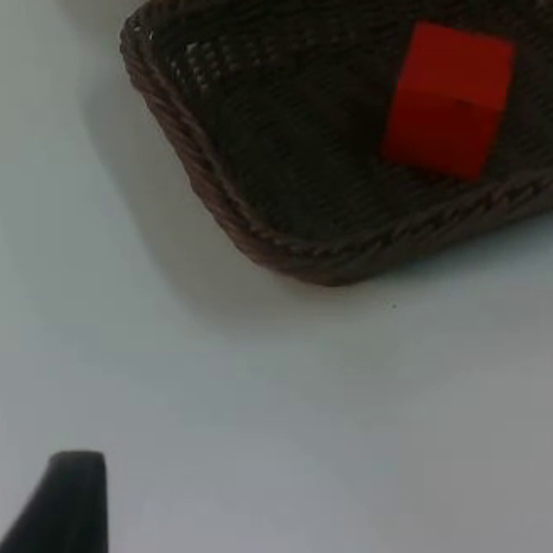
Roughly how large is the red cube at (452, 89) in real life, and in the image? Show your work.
Real size ≈ 6.8 cm
Edge pixels: (430, 169), (468, 32)
Size in pixels = √((468 − 430)² + (169 − 32)²) = 142 px
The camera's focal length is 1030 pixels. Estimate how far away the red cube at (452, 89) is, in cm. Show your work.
Depth = focal length × real size / size in pixels = 1030 × 6.8 / 142 = 49.3 cm
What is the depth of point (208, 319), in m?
0.482
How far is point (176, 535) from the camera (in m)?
0.415
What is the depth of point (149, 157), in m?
0.551
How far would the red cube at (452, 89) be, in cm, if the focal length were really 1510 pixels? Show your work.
Depth = focal length × real size / size in pixels = 1510 × 6.8 / 142 = 72.3 cm
